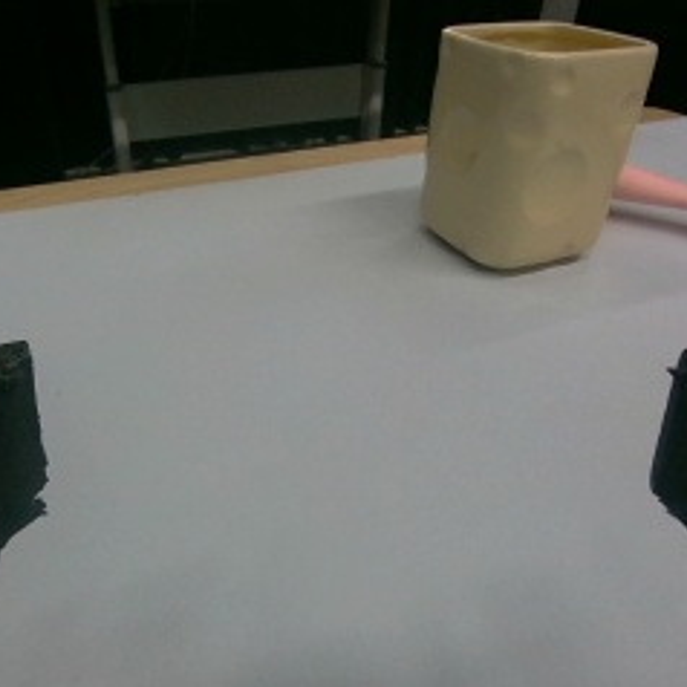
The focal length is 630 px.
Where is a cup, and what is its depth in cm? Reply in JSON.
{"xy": [541, 85], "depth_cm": 27.7}
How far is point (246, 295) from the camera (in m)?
0.318
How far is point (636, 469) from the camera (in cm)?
22.4
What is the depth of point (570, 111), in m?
0.285
